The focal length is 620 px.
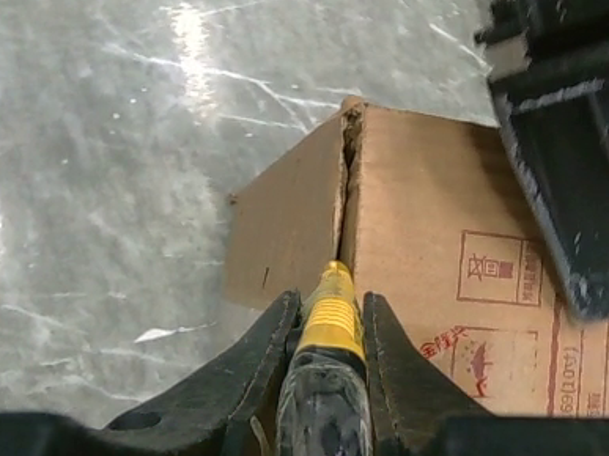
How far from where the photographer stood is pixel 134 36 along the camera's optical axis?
431mm

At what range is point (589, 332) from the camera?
0.198 meters

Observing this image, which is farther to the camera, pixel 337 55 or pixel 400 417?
pixel 337 55

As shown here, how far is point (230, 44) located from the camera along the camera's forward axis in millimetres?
447

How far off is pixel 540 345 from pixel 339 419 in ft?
0.415

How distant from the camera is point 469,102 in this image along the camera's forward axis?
49.1 cm

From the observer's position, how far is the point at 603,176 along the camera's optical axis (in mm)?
159

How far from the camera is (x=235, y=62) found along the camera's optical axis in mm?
447

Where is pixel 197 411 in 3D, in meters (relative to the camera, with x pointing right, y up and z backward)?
(-0.014, -0.023, -0.080)

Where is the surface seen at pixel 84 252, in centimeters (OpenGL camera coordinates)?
(-14.2, -1.6, -41.3)

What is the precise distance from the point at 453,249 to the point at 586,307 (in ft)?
0.144

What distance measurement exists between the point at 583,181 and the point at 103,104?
0.342m

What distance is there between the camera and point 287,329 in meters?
0.119

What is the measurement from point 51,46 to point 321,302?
359 millimetres

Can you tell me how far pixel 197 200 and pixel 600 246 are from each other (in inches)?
12.12

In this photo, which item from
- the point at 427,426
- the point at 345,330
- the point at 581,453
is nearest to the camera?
the point at 581,453

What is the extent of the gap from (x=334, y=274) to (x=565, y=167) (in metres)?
0.069

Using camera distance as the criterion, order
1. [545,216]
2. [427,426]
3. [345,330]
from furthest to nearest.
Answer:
[545,216] → [345,330] → [427,426]

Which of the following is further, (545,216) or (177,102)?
(177,102)

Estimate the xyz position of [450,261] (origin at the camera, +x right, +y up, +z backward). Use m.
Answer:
(0.045, -0.010, -0.187)

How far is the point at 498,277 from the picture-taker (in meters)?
0.189

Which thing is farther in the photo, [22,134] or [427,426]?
[22,134]

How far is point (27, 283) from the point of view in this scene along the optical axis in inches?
15.91
